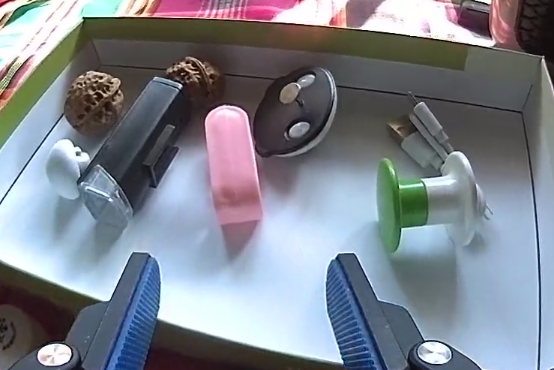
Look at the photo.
Measured horizontally, which is nearer the right border of the photo: the pink clip or the green-capped knob? Answer in JSON.
=> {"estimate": "the green-capped knob"}
Should the camera pan left to bring the green-capped knob to the centre of the shot? Answer in JSON.
=> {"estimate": "no"}
